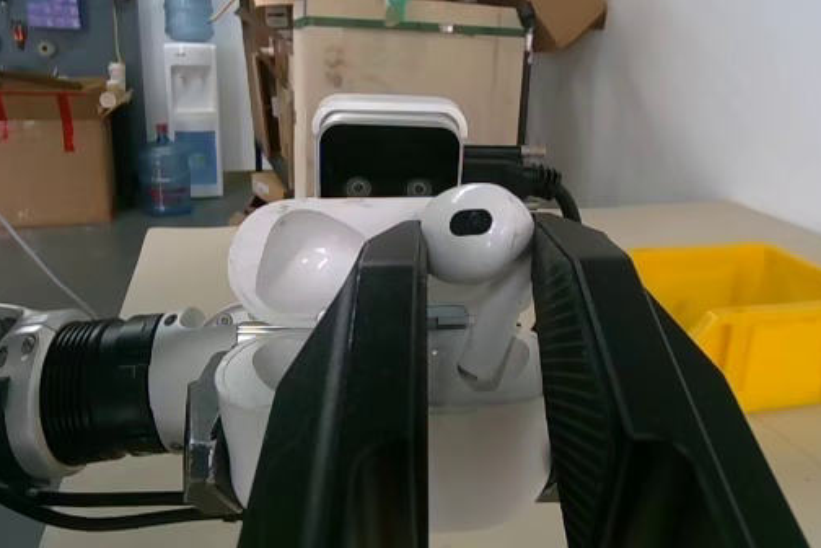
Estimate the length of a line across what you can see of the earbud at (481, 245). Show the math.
Physical span ≈ 1.5 cm
Opposite edges: (469, 185), (488, 279)
Span in pixels = √((488 − 469)² + (279 − 185)²) = 96 px
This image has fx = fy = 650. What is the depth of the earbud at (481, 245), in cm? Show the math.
Distance = focal length × physical span ÷ span in pixels = 650 × 1.5 ÷ 96 = 10.2 cm
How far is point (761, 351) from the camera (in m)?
0.42
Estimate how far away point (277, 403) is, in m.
0.06
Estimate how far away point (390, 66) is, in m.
1.13
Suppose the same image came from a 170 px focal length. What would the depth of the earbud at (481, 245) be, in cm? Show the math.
Distance = focal length × physical span ÷ span in pixels = 170 × 1.5 ÷ 96 = 2.7 cm
